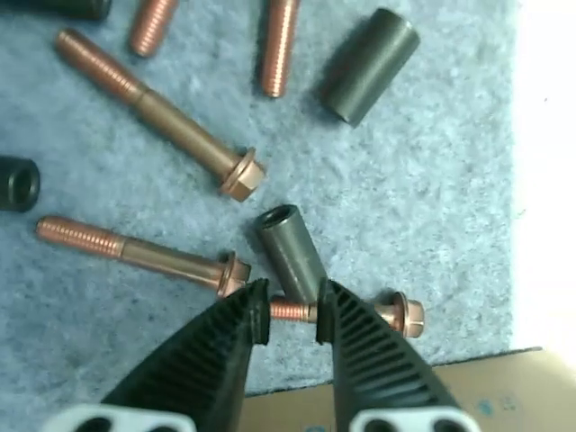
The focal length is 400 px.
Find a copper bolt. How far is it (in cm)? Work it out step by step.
Location: (227, 276)
Edge pixels: (47, 216), (246, 281)
Size in the image = sqrt((246 - 47)^2 + (281 - 216)^2) = 209 px
True size ≈ 7.2 cm
Depth = focal length * true size / size in the image = 400 * 7.2 / 209 = 13.8 cm
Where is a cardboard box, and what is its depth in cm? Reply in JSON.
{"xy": [518, 391], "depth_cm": 16.4}
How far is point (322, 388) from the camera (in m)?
0.18
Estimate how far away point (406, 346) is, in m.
0.10
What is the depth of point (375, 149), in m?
0.15
